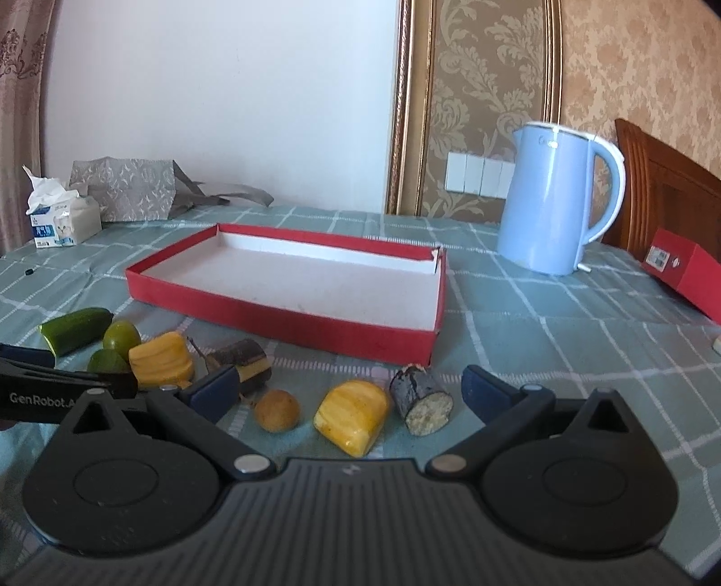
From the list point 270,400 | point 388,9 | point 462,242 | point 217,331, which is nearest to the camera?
point 270,400

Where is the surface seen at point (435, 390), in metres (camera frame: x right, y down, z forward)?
(0.050, 0.062, 0.187)

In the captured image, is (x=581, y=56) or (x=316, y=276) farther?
(x=581, y=56)

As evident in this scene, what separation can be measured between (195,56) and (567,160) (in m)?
0.905

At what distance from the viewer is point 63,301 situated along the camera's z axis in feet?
0.951

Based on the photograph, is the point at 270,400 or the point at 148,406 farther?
the point at 270,400

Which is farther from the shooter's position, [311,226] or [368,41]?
[368,41]

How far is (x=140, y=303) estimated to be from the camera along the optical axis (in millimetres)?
307

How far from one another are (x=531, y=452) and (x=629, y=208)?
3.025ft

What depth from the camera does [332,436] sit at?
179mm

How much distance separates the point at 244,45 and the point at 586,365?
953 mm

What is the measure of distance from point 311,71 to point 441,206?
1.515 feet

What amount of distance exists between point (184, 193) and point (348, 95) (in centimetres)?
45.0

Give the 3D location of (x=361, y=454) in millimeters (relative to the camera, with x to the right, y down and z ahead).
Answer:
(7, 96, 173)

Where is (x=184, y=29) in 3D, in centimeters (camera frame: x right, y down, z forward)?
(-46.1, -70.9, 64.4)

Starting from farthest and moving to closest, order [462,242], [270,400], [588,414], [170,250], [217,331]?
[462,242], [170,250], [217,331], [270,400], [588,414]

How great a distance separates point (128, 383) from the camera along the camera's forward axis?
0.164 m

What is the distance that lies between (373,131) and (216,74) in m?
0.452

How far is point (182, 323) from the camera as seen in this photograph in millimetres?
284

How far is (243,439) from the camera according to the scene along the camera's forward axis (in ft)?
0.595

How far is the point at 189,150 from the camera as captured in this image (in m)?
0.799

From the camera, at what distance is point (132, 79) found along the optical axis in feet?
2.301

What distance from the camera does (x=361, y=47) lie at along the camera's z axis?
671 millimetres
